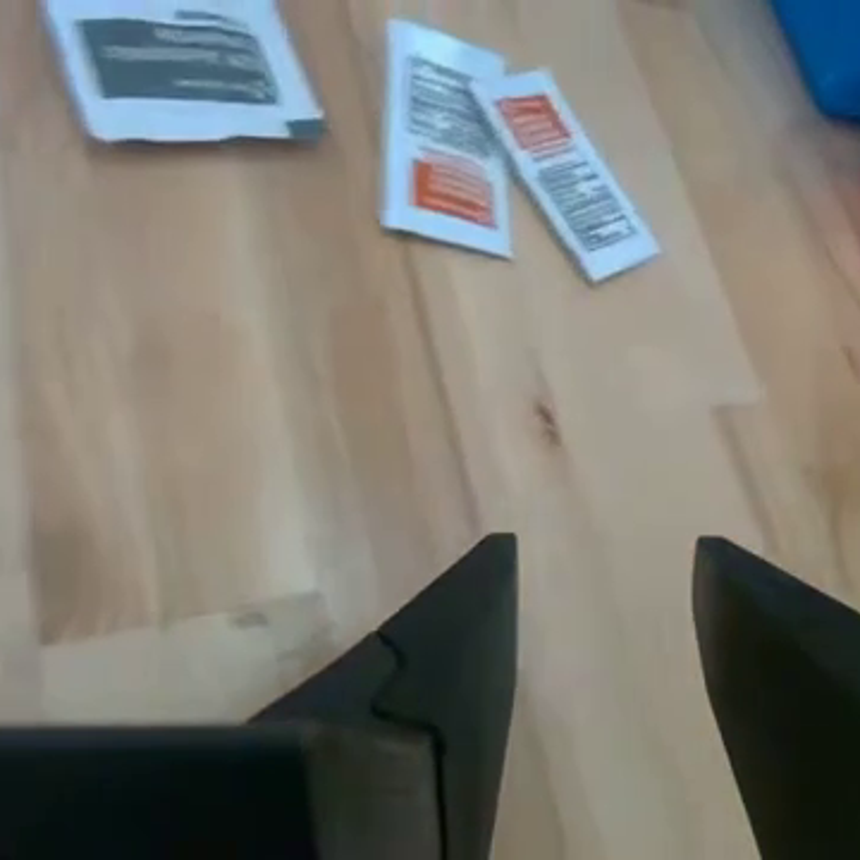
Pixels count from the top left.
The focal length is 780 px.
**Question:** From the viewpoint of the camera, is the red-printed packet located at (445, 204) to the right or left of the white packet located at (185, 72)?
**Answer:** Right.

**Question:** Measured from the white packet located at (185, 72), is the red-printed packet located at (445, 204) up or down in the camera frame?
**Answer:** Down.

